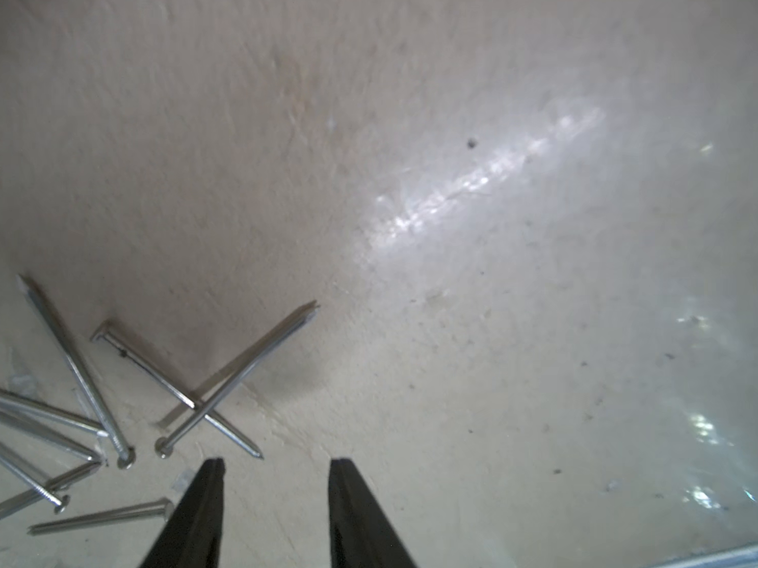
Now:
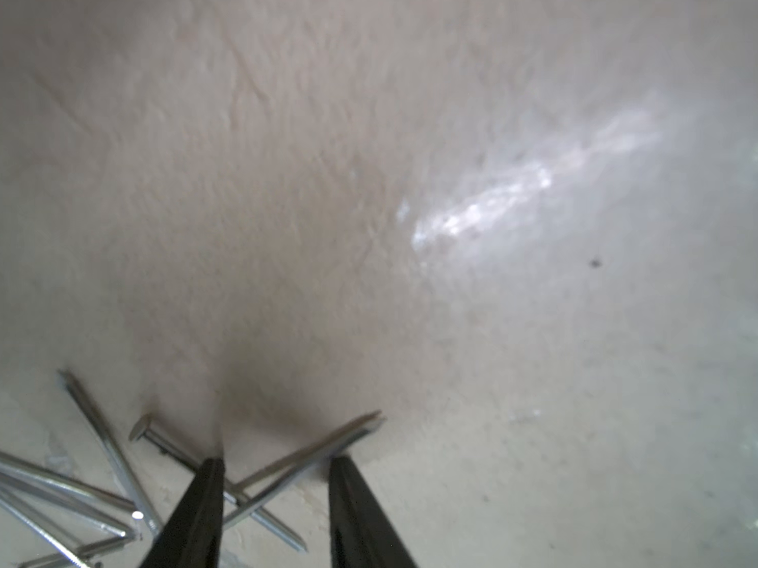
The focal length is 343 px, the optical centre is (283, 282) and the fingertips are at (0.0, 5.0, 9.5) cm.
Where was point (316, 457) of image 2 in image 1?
[263, 352]
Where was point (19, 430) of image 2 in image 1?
out of view
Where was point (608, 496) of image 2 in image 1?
[509, 373]
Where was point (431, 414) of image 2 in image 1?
[358, 301]
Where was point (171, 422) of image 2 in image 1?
[129, 326]
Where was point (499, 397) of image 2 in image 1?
[412, 279]
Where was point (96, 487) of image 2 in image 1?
[60, 408]
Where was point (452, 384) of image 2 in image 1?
[373, 269]
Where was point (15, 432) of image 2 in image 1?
out of view
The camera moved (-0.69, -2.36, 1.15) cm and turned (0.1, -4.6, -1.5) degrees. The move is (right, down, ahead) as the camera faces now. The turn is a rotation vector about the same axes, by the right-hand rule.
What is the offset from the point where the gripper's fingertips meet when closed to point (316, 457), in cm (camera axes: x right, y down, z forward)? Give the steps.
Match in image 1: (263, 352)
Lens distortion: small
Without the rotation = (263, 352) rotated by (-0.1, 4.6, 1.5) degrees = (289, 352)
Disparity in y = 352 - 457 = -105 px
Pixels from centre = 352 - 282 = 70 px
Depth = (focal length × move down - pixels from centre × move ahead) / disparity = (343 × (-2.36) - 70 × 1.15) / (-105) = (-809.48 - 80.5) / (-105) = -889.98 / (-105) = 8.5 cm
Right of the camera ≈ 0.8 cm
Down from the camera ≈ 4.0 cm
From the fingertips = (right, down, depth) - fingertips = (0.8, 4.0, 8.5) - (0.0, 5.0, 9.5) = (0.8, -1.0, -1.0) cm
Would closing now pinch that exact spot? maybe
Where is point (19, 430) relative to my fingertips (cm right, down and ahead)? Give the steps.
Match in image 1: out of view, so can't triangulate
Depth by eye ≈ 10.0 cm
Right of the camera ≈ -7.7 cm
Down from the camera ≈ 4.0 cm
From the fingertips = (right, down, depth) - fingertips = (-7.7, 4.0, 10.0) - (0.0, 5.0, 9.5) = (-7.7, -1.0, 0.5) cm
Would closing now pinch that exact spot? no
